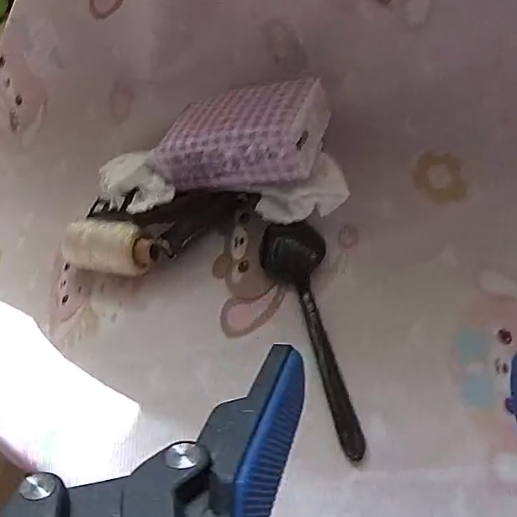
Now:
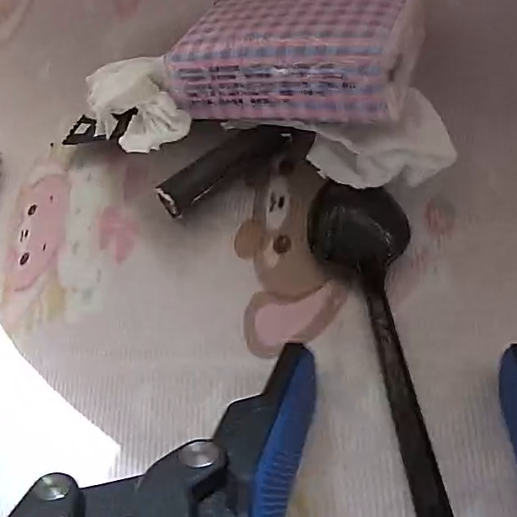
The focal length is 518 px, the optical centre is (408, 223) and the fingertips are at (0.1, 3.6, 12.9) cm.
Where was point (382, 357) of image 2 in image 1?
[310, 330]
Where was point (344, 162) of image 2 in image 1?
[279, 208]
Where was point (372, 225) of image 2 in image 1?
[301, 248]
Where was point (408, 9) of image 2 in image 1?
[309, 100]
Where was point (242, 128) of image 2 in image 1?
[210, 193]
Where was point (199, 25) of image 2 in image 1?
[175, 126]
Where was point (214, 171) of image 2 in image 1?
[195, 224]
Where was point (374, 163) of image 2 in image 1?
[297, 205]
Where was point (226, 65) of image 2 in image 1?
[195, 151]
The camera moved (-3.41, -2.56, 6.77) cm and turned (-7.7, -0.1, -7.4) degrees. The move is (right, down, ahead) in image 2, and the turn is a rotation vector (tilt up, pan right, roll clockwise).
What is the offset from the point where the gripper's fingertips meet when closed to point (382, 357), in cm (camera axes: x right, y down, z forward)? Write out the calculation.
Same point in image 1: (310, 330)
Lens distortion: small
Without the rotation = (310, 330) rotated by (7.7, 0.1, 7.4) degrees = (304, 246)
Parallax in y = 246 - 357 = -111 px
Pixels from centre = 246 - 223 = 23 px
Depth = (focal length × move down - pixels from centre × move ahead) / parallax = (518 × (-2.56) - 23 × 6.77) / (-111) = (-1326.08 - 155.71) / (-111) = -1481.79 / (-111) = 13.3 cm
Right of the camera = (x - centre x) × depth / focal length = (382 - 408) × 13.3 / 518 = -0.7 cm
Down from the camera = (y - centre y) × depth / focal length = (357 - 223) × 13.3 / 518 = 3.4 cm
From the fingertips = (right, down, depth) - fingertips = (-0.7, 3.4, 13.3) - (0.1, 3.6, 12.9) = (-0.8, -0.2, 0.4) cm
Between the fingers? yes
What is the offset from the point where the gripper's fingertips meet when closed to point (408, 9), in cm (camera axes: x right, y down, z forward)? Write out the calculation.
Same point in image 1: (309, 100)
Lens distortion: noticeable, but triangulation still works here
Without the rotation = (309, 100) rotated by (7.7, 0.1, 7.4) degrees = (328, 11)
Parallax in x = 328 - 408 = -80 px
Pixels from centre = 328 - 408 = -80 px
Depth = (focal length × move right - pixels from centre × move ahead) / parallax = (518 × (-3.41) - (-80) × 6.77) / (-80) = (-1766.38 - (-541.6)) / (-80) = -1224.78 / (-80) = 15.3 cm
Right of the camera ≈ 0.0 cm
Down from the camera ≈ -6.8 cm
From the fingertips = (right, down, depth) - fingertips = (0.0, -6.8, 15.3) - (0.1, 3.6, 12.9) = (-0.1, -10.4, 2.4) cm
Between the fingers? no
